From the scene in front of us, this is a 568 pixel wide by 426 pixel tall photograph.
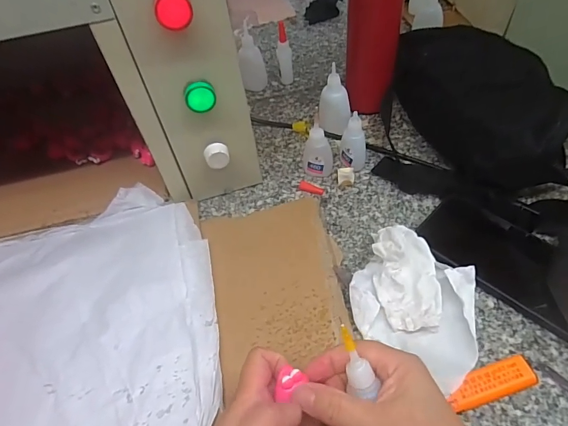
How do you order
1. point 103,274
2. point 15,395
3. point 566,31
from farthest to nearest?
point 566,31 > point 103,274 > point 15,395

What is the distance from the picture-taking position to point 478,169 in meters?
0.402

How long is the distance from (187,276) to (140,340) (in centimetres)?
6.9

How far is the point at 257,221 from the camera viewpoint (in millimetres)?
434

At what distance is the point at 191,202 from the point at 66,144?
18.3cm

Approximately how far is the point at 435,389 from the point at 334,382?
6.5 cm

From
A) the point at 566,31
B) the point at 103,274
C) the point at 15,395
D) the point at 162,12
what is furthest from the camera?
the point at 566,31

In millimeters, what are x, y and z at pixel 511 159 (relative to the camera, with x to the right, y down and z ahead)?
(221, -52, 378)

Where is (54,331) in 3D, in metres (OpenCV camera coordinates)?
(-0.212, 0.109, 0.359)

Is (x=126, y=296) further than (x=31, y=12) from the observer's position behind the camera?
Yes

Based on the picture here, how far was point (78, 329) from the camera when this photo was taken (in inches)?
14.05

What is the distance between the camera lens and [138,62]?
0.328 meters

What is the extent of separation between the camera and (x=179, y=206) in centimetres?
43.8

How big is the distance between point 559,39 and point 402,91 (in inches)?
7.89

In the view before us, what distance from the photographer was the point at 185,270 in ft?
1.230

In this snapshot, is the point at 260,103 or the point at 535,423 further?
the point at 260,103

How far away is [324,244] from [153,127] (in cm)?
20.6

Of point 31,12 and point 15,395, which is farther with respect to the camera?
point 15,395

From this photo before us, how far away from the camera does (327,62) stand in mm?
639

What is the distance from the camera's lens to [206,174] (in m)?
0.438

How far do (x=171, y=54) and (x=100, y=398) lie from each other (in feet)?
0.954

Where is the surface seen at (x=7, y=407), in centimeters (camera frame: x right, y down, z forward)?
(-22.9, 16.1, 32.2)

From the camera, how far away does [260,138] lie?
0.532m
